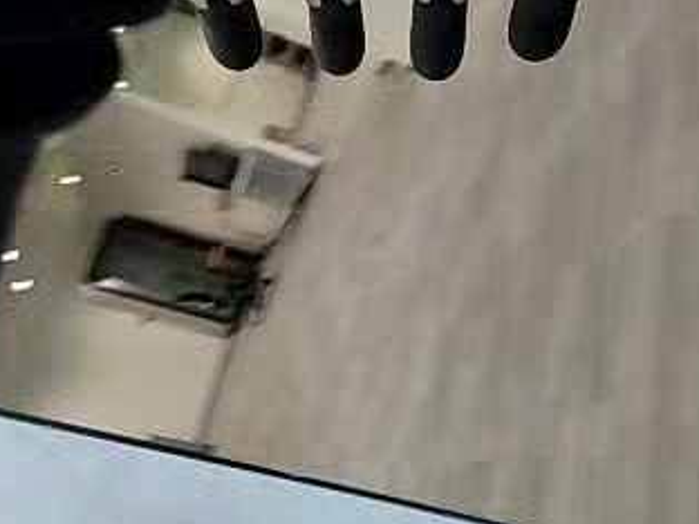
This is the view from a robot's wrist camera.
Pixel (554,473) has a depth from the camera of 1.33 m.
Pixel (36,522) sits 0.47 m from the camera.
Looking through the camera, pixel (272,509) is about 0.50 m away.
